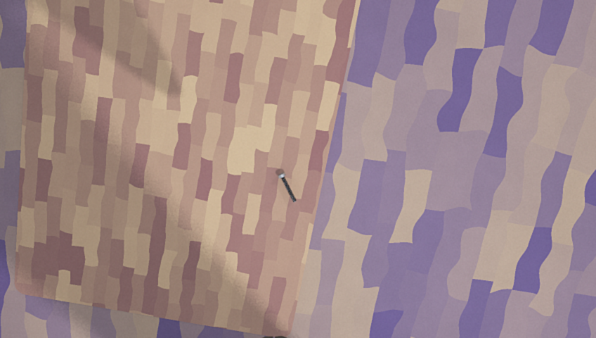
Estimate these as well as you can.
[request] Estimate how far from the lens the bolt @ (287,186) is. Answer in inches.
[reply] 10 inches.
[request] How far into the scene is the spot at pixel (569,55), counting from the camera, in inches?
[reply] 10 inches.
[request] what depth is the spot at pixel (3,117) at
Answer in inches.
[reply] 10 inches.
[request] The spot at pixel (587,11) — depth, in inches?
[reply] 9 inches.
